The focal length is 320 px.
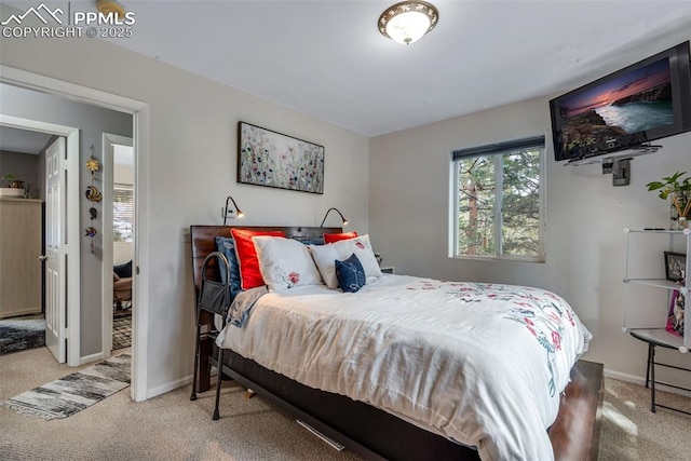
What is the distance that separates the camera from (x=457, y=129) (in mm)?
3592

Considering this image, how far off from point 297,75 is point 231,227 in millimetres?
1419

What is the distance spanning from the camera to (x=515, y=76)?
2646 mm

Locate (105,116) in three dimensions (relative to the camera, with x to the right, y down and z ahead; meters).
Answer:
(-2.34, -1.12, 3.09)

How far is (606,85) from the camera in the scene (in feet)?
7.42

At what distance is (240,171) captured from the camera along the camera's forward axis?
2.92 meters

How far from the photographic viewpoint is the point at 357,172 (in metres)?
4.31

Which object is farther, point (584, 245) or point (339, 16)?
point (584, 245)

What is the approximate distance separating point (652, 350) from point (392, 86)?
287 centimetres

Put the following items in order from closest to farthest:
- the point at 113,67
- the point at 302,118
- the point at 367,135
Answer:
the point at 113,67 < the point at 302,118 < the point at 367,135

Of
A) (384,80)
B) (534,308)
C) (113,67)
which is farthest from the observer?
(384,80)

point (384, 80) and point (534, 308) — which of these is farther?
point (384, 80)

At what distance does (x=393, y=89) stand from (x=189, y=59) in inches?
67.4

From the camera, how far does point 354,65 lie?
250 cm

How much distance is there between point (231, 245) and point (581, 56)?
3014 mm

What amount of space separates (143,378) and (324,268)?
1545mm

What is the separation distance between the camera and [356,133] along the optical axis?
425 centimetres

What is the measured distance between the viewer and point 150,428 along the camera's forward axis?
1.98 m

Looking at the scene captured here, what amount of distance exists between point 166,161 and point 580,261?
11.8 ft

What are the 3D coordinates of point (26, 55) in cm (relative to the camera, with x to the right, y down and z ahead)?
(-186, -102, 185)

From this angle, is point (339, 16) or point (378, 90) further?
point (378, 90)

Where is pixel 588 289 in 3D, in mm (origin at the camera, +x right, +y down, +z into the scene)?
(2144, 523, 2793)

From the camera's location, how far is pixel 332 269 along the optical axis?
8.04 feet
